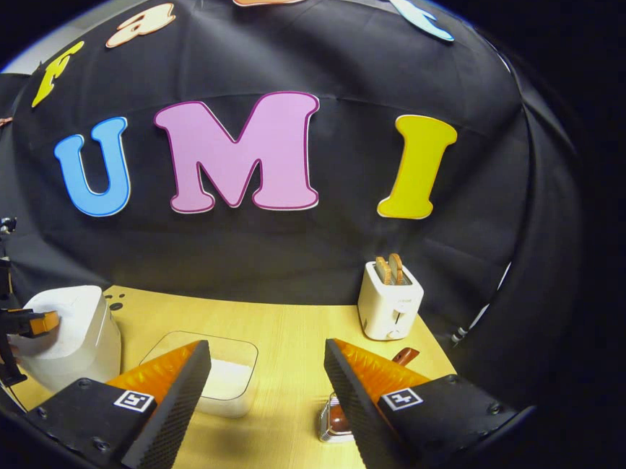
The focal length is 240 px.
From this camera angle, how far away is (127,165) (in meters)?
0.408

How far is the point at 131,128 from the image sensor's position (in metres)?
0.365

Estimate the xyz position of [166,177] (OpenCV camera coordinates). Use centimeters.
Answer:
(-33.1, -15.9, 44.6)

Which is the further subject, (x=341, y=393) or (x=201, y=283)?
(x=201, y=283)

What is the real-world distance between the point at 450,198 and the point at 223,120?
0.586m

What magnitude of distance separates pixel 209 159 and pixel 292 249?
1.039 ft

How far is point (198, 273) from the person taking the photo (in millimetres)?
602

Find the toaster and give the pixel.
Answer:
(389, 304)

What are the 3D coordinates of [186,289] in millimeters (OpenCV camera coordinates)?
(-398, 202, 642)

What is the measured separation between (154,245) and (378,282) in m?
0.610

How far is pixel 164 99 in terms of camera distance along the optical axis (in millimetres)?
349

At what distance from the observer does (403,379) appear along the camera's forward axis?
8.8 cm

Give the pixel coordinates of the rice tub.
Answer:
[224,376]

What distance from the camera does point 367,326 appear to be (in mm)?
538

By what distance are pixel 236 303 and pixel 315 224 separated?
377mm

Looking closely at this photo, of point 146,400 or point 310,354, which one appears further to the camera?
point 310,354

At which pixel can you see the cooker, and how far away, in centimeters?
(76,336), 19.1 centimeters

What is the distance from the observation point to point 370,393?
0.080 m

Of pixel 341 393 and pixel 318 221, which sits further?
pixel 318 221

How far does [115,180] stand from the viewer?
41.3 cm

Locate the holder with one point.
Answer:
(333,423)
